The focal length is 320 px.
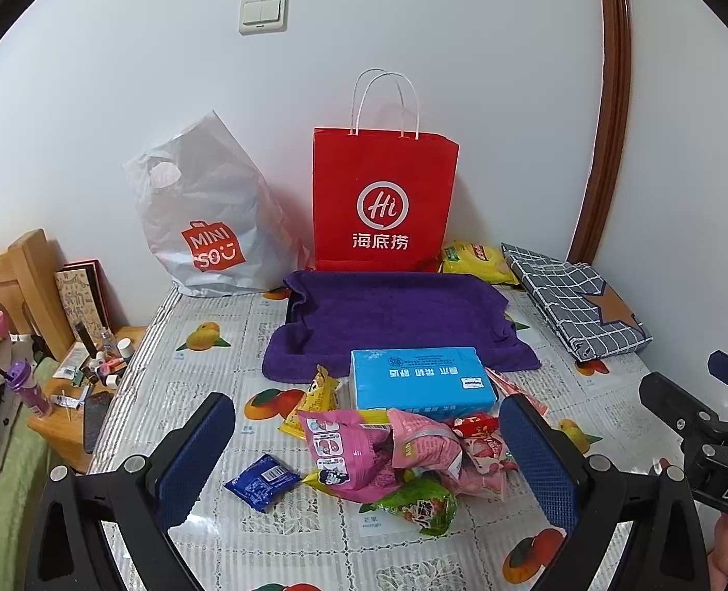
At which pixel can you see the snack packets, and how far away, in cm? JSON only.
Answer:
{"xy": [400, 458], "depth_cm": 24.5}

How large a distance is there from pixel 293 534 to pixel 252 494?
0.054 m

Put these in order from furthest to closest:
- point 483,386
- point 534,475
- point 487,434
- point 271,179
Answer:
point 271,179
point 483,386
point 487,434
point 534,475

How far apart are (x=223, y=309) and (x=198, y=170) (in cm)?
23.5

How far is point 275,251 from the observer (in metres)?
0.507

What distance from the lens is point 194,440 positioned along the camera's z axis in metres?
0.075

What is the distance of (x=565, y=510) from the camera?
54 mm

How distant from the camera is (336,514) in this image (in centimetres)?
24.7

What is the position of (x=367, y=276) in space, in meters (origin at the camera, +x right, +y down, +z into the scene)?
(0.006, -0.033, 0.551)

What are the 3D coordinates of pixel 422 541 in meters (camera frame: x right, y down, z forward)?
(0.054, 0.227, 0.225)

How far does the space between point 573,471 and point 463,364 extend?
298mm

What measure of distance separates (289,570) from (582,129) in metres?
0.959

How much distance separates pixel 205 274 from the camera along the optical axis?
493mm

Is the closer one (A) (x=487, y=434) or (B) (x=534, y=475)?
(B) (x=534, y=475)

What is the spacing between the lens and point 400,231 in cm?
53.0

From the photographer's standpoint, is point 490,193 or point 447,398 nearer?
point 447,398

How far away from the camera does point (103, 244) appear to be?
0.578m

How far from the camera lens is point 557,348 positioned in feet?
1.517
